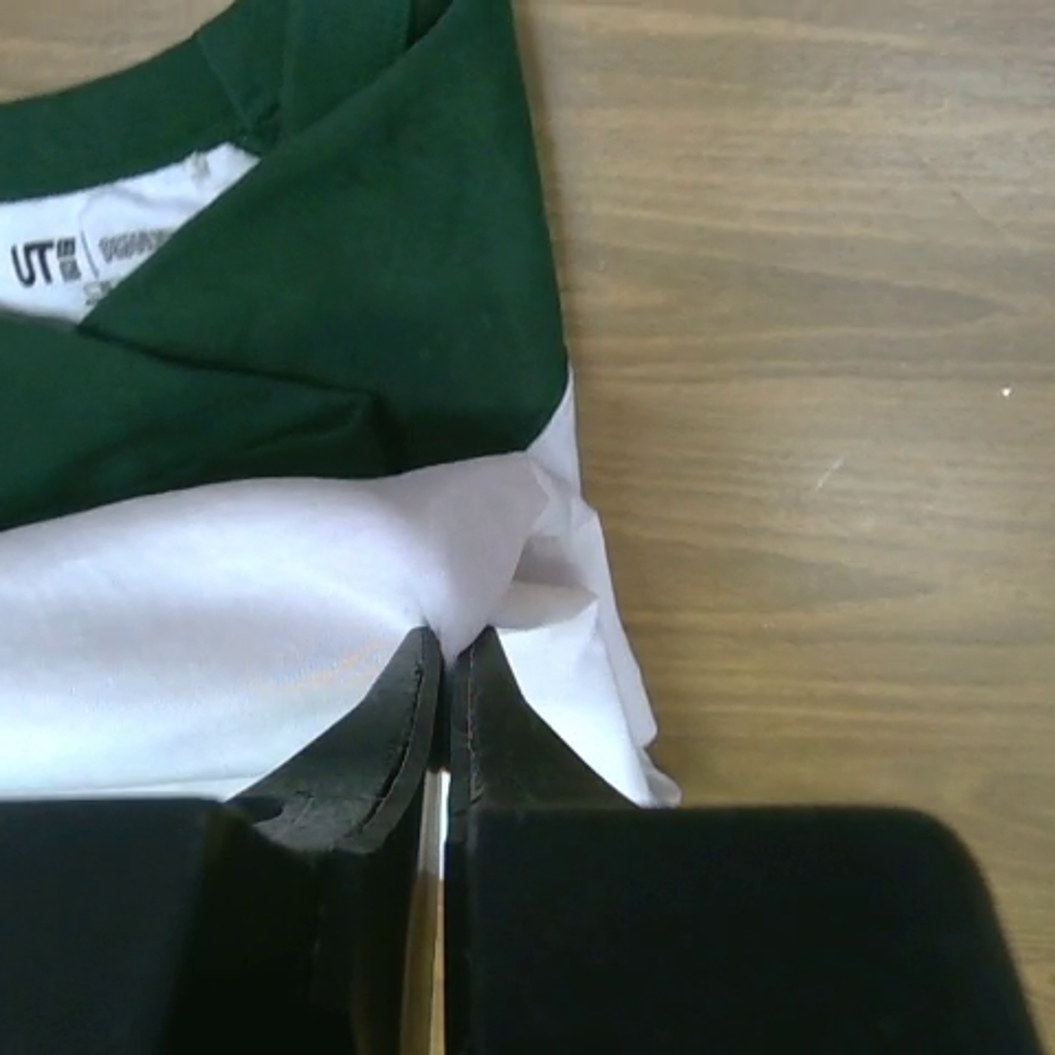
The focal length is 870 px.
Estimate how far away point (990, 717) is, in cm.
24.4
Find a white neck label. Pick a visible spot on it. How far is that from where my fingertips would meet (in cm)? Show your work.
Where the fingertips would meet: at (455, 646), depth ≈ 14.9 cm
White neck label: at (45, 258), depth ≈ 22.9 cm
Forward = object depth - fingertip depth = 22.9 - 14.9 = 8.0 cm
Right of the fingertips ≈ -11.2 cm
Down from the fingertips ≈ -9.2 cm
Total distance = sqrt(forward^2 + right^2 + down^2) = sqrt(8.0^2 + (-11.2)^2 + (-9.2)^2) = 16.6 cm
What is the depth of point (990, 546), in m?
0.224
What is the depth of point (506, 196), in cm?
20.2
